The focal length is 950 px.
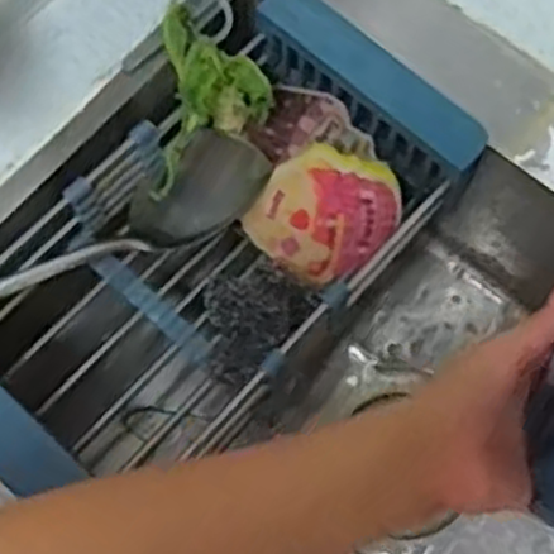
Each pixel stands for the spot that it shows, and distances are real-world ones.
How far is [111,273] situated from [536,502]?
349 mm

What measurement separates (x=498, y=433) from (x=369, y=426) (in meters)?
0.08

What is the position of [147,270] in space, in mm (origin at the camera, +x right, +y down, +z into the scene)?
(-97, -6, 720)

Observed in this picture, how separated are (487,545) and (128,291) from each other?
1.119ft

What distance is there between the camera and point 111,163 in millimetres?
674

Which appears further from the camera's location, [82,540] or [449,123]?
[449,123]

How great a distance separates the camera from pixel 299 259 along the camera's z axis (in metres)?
0.68

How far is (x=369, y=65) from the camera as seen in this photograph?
67.3cm

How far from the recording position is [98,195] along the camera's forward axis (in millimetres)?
686

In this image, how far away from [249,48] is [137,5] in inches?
3.45

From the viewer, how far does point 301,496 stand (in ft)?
1.34

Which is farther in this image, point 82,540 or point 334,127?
point 334,127

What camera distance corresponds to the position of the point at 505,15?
683mm

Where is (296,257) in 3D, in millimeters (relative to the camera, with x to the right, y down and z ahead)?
(15, -15, 680)

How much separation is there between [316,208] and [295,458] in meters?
0.29

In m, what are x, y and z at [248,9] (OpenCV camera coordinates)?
(-0.021, -0.200, 0.699)

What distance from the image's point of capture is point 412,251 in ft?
2.74

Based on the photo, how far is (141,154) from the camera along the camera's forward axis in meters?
0.69

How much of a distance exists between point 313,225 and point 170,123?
0.418 ft

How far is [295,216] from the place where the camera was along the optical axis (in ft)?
2.21
